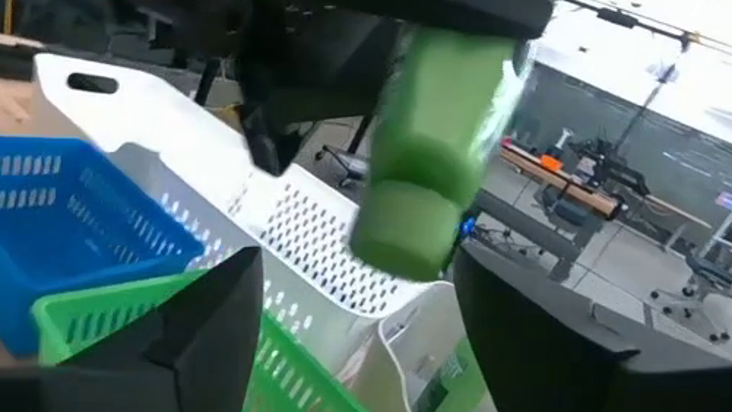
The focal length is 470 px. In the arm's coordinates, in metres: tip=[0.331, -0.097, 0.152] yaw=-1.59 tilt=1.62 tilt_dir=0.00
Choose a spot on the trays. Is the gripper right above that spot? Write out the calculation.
Trays: pixel (291, 233)
Where the gripper would land: (367, 261)
Error right in the image ≈ 0.008 m (as if seen from straight overhead; perspective puts the point's pixel left of the landing spot)
Error up in the image ≈ 0.301 m
Image right, in the arm's axes = (cos(yaw), sin(yaw)) = (cos(-1.59), sin(-1.59)) = (-0.019, -1.000)
Image up, in the arm's axes = (-sin(yaw), cos(yaw)) = (1.000, -0.019)
Move = error right * image right + error up * image up = 0.008 * (-0.019, -1.000) + 0.301 * (1.000, -0.019) = (0.301, -0.014) m
Target = tip + move = (0.331, -0.097) + (0.301, -0.014) = (0.632, -0.111) m
Distance to move = sqrt(0.301^2 + (-0.014)^2) = 0.301 m
Lined up (within 0.02 m)? 0.301 >= 0.02, so no
